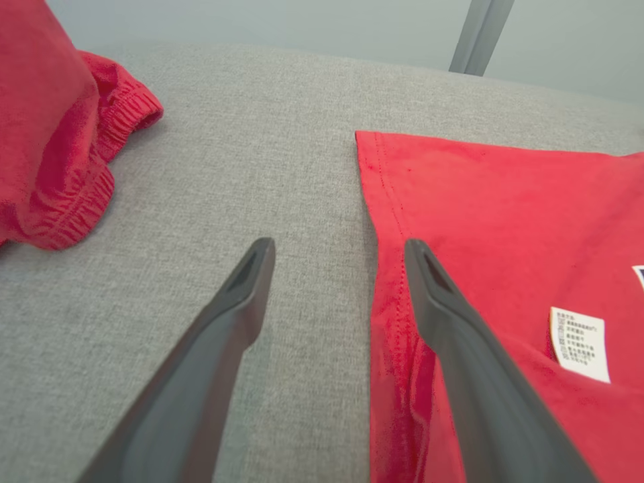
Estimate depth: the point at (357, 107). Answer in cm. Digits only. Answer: 25.7
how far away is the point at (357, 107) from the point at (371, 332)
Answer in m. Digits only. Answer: 0.186
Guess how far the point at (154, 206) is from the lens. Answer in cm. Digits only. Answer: 17.8
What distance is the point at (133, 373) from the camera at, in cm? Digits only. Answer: 12.8
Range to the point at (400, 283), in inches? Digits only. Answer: 5.7
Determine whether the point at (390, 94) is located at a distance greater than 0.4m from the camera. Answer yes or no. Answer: No
